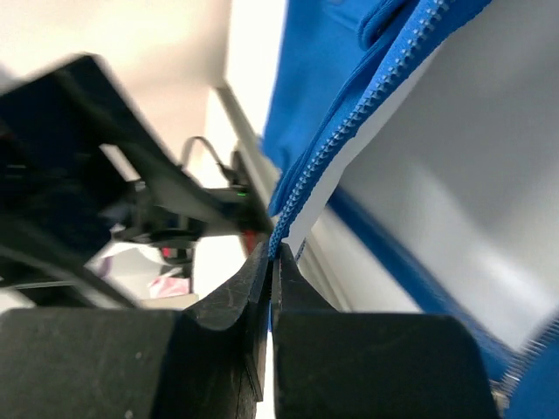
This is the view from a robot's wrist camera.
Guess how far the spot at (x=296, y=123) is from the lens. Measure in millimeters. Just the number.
296
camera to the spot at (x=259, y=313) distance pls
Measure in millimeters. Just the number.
74
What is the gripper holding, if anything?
The edge of a blue zippered item
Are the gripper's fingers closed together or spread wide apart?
The fingers are closed together at their tips.
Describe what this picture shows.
A black gripper pinches the zippered edge of a blue fabric item above a pale surface, with blurry dark equipment in the background.
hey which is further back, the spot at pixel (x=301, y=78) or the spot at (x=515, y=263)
spot at pixel (x=301, y=78)
